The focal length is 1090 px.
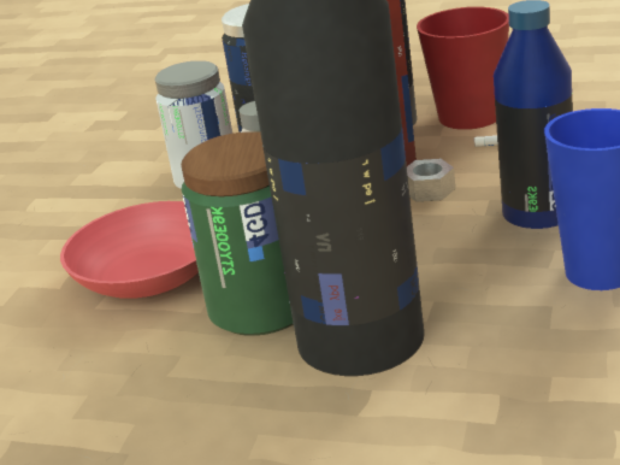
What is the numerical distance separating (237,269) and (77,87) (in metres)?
0.63

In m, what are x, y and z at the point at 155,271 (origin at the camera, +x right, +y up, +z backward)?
(-0.122, -0.031, -0.863)

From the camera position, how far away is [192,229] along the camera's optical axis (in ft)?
2.45

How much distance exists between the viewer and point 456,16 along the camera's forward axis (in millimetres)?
1045

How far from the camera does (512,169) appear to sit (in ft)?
2.73

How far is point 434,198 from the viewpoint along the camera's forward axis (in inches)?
35.83

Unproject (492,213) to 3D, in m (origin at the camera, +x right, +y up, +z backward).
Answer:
(0.148, 0.015, -0.878)

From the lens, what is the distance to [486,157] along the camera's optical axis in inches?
38.20

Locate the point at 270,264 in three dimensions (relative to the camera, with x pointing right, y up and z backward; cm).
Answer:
(-2.7, -2.2, -74.0)

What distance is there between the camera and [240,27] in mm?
995

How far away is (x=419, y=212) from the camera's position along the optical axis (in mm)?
897

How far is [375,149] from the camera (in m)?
0.64

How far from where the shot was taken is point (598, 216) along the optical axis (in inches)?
28.62

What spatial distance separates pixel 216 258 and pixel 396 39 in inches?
10.84
